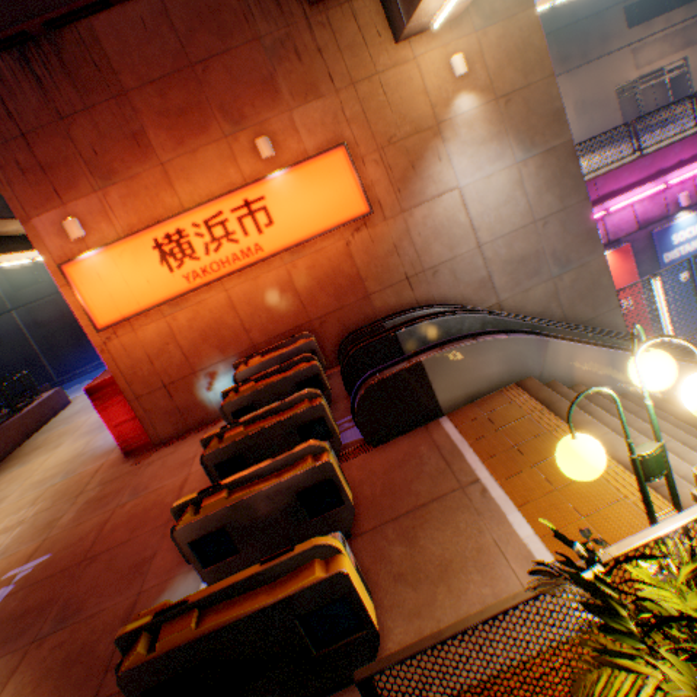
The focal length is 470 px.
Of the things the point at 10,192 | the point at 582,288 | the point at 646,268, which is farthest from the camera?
the point at 646,268

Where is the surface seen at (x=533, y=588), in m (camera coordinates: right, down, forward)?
(1.01, 1.30, 2.60)

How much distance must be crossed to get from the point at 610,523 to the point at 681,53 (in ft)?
148

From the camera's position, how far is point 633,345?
273 cm

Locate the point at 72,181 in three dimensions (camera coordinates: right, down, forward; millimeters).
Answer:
(-5854, -3576, 9864)

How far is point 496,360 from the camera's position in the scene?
7.25 metres

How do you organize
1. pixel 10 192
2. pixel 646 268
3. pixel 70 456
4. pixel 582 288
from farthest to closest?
pixel 646 268, pixel 70 456, pixel 582 288, pixel 10 192

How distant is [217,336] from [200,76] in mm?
5665

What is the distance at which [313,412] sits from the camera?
7.18m

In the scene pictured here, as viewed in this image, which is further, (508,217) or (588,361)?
(508,217)

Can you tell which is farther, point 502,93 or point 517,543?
point 502,93

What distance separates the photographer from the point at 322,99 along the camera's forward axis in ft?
32.5

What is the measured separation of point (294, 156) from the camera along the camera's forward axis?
10170 millimetres

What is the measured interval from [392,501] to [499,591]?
77.0 inches

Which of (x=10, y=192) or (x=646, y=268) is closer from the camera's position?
(x=10, y=192)

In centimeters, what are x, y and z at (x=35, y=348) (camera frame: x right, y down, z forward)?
(-2270, -12, 3475)

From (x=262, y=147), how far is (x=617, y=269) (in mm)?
13181

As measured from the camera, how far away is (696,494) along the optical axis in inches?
115

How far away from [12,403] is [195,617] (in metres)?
19.9

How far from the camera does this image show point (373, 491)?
6.42 m

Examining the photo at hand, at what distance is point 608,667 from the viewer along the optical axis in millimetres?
2476

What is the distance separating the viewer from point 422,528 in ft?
17.7

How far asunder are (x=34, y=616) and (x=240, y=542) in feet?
13.0
